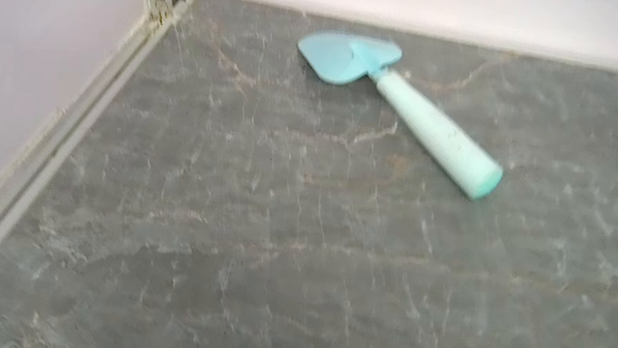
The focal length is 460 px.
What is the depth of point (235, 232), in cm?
28.4
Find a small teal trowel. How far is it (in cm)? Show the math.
Position in the image: (344, 56)
Edge pixels: (323, 33), (501, 175)
Apparent size = √((501 - 323)² + (175 - 33)²) = 228 px
Actual size ≈ 17.4 cm
Depth = focal length × actual size / apparent size = 460 × 17.4 / 228 = 35.1 cm
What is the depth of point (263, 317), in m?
0.249
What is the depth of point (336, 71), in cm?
35.3
